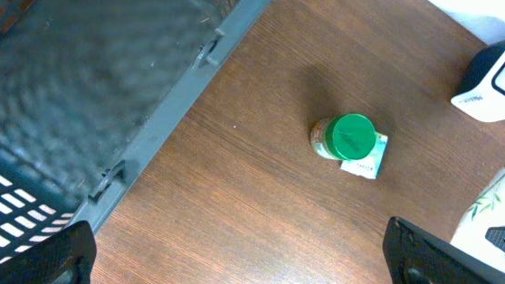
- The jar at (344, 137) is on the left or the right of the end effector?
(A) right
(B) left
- (A)
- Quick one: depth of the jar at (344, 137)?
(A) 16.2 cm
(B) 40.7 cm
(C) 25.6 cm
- (B)
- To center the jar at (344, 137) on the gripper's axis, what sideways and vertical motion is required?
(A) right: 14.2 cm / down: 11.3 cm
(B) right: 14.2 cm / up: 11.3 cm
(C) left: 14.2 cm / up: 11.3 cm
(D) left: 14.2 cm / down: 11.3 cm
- (A)
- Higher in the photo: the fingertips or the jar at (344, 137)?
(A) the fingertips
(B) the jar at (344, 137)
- (B)
